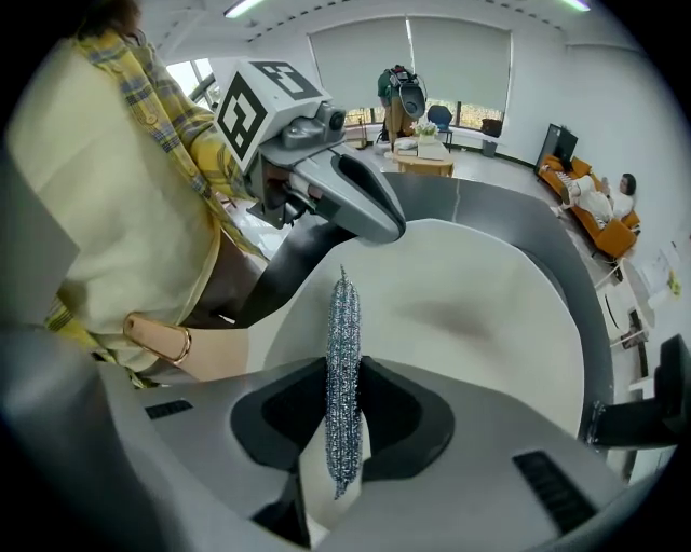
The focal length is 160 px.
please estimate depth for the spot at pixel (310, 321)
In centimetres, please. Just the number.
13.7
What's nearer the camera in this picture, the spot at pixel (203, 360) or the spot at pixel (496, 290)?
spot at pixel (203, 360)
How far does the spot at pixel (299, 163) lie from the point of view of this shot in centimetres? Just the number.
10.4
Guess how far the spot at pixel (307, 373) is from the lens. In centimetres, please. Just the number.
8.1
What distance is the spot at pixel (385, 140) from the camera at in centimetres? Just the number.
239.7
Distance of the spot at pixel (344, 381) from the lens in centimetres? Just the number.
9.0
How far from the spot at pixel (307, 373) is the spot at pixel (385, 140) in centimetres? Just the number.
347.2
